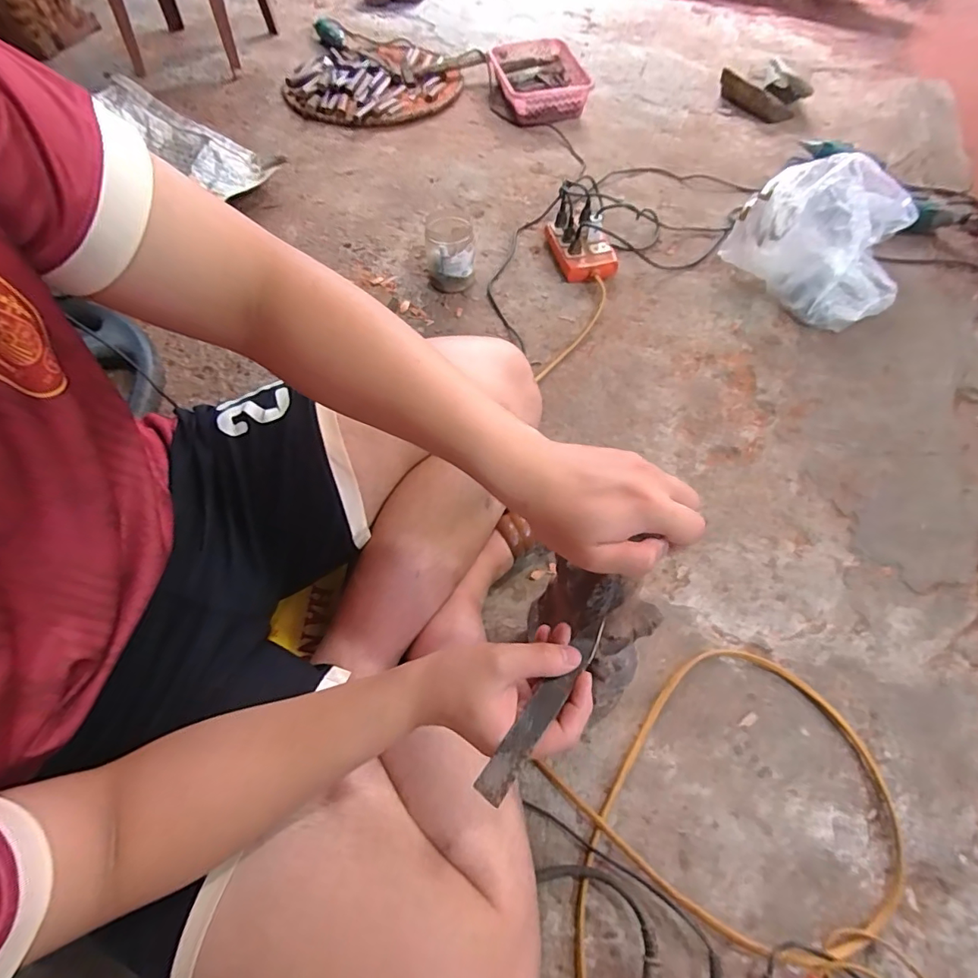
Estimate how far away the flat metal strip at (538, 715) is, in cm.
33.3
